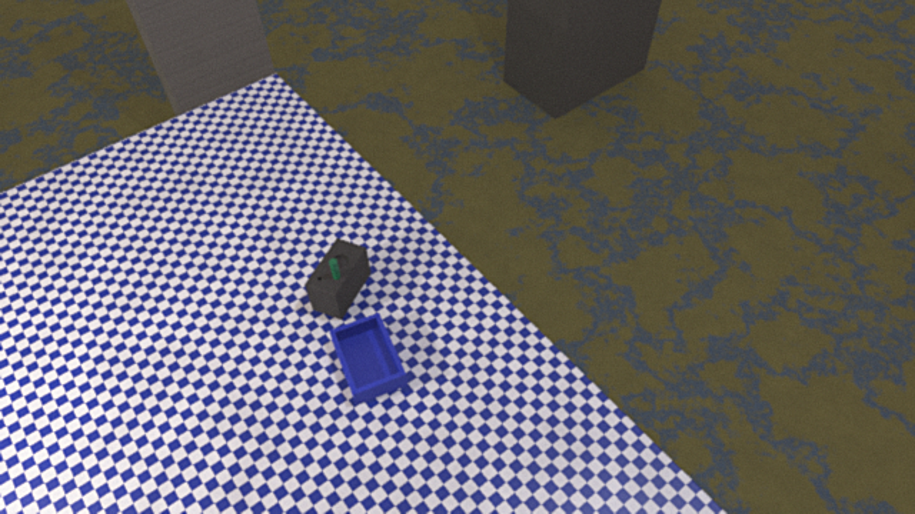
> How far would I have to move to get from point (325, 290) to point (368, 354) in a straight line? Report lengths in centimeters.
8.9
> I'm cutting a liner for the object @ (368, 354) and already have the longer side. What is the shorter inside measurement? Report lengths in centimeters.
5.0
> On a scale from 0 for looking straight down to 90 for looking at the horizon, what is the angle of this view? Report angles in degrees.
38
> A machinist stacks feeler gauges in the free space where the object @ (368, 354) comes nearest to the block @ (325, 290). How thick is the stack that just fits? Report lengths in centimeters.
2.5
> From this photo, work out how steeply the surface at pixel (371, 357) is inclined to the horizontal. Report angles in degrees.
0
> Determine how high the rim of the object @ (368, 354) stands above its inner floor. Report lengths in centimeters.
2.1
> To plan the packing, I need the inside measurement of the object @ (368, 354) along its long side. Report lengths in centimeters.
7.8
